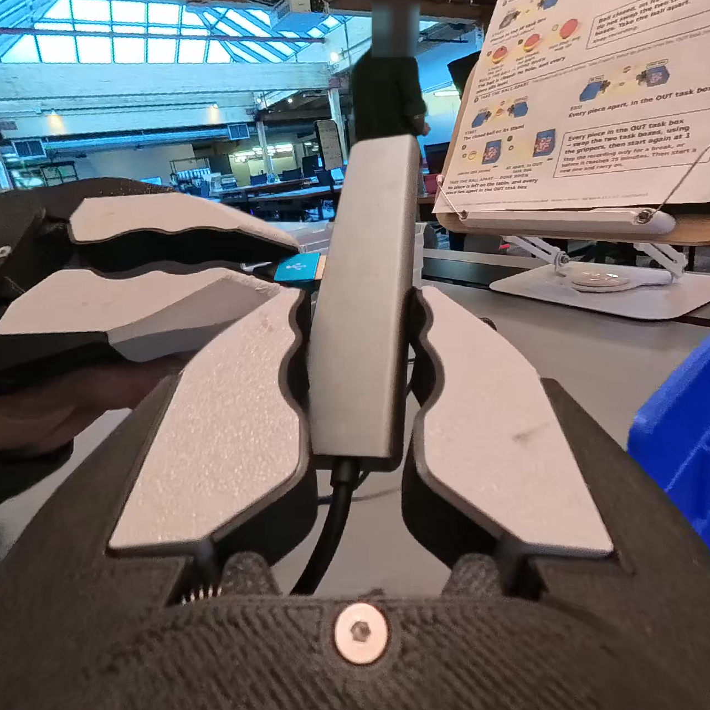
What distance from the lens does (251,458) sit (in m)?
0.077

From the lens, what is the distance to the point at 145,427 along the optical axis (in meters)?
0.083

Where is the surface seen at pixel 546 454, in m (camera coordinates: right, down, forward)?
(0.033, 0.017, 0.077)

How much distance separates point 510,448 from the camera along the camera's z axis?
0.078 meters

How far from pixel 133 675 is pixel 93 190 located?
0.589 feet

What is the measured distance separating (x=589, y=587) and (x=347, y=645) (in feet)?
0.106

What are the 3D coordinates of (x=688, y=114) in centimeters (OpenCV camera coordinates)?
(27.2, -19.7, 34.3)

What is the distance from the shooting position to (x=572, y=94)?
421 millimetres

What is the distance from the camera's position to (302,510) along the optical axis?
2.98 inches

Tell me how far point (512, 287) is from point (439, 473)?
53.0 centimetres

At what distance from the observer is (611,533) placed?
6.6 cm

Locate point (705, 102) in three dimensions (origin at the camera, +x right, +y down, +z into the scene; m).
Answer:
(0.280, -0.202, 0.335)

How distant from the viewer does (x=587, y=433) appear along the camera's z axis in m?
0.081

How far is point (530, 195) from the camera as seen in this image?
17.22 inches

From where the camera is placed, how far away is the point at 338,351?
0.401 feet
